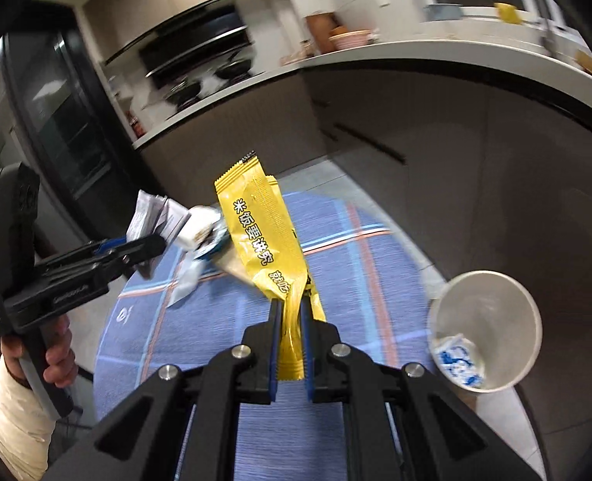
how much farther is the surface at (218, 150) compared to the surface at (167, 280)
(A) 12.2 inches
(B) 29.7 inches
(C) 46.4 inches
(D) 19.0 inches
Answer:
C
What depth would a depth sensor at the camera report for the surface at (420, 289)?
(A) 9.6 inches
(B) 6.8 inches
Answer:
A
More than 3.3 inches between the camera and the surface at (294, 447)?
(A) Yes
(B) No
Answer:
A
